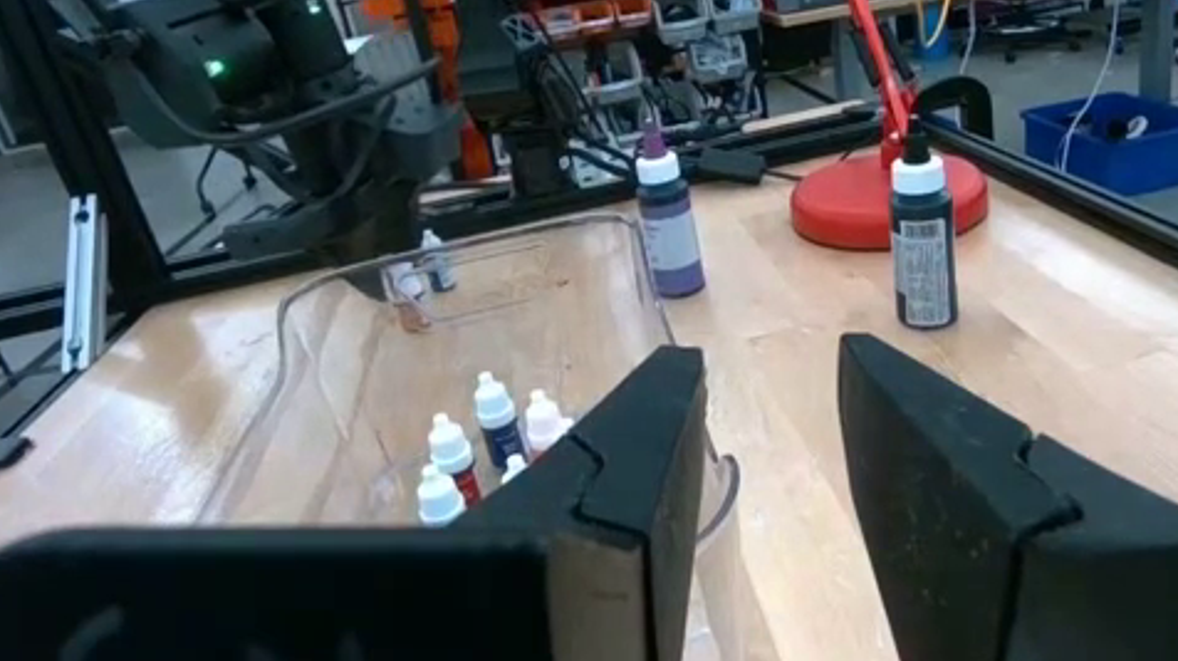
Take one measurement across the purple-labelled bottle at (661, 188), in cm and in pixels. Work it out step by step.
True size ≈ 11.9 cm
Edge pixels: (650, 122), (681, 295)
Size in the image = √((681 - 650)² + (295 - 122)²) = 176 px
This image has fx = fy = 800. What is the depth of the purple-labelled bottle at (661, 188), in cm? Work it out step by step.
Distance from the camera = focal length · true size / size in the image = 800 · 11.9 / 176 = 54.1 cm
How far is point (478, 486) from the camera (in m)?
0.389
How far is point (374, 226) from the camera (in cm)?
50.3
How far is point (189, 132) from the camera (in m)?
0.413
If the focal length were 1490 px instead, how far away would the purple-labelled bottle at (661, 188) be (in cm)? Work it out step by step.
Distance from the camera = focal length · true size / size in the image = 1490 · 11.9 / 176 = 100.7 cm
